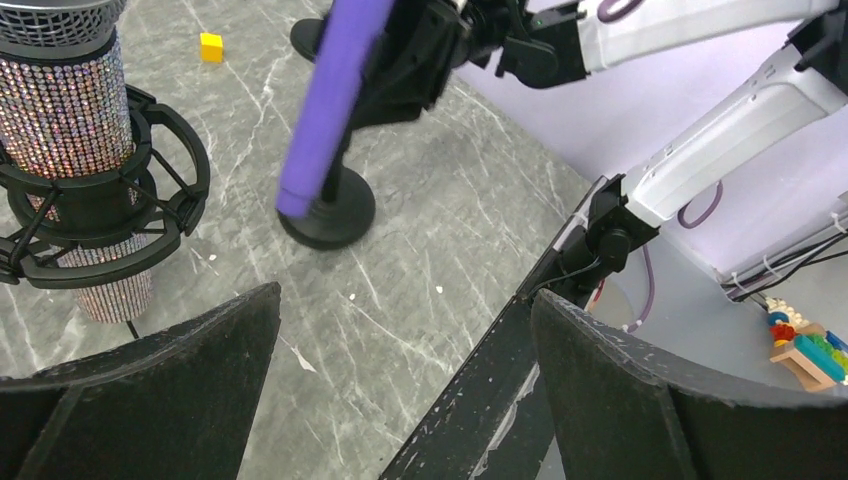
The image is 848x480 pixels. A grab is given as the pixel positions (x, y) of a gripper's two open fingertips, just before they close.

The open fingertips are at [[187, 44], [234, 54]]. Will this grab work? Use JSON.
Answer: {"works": true}

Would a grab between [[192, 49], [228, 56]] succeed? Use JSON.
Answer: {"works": true}

